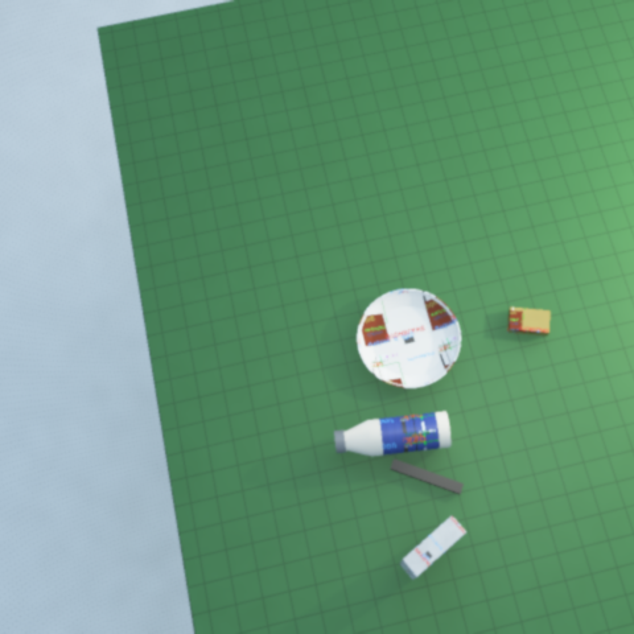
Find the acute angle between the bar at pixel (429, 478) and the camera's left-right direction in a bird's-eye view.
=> around 21 deg
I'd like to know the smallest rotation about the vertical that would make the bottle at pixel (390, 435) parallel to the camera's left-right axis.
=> around 5 deg
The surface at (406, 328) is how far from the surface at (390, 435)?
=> around 17.0 cm
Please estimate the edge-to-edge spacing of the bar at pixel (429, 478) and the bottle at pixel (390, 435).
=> around 0.8 cm
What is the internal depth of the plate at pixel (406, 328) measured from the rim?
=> around 1.6 cm
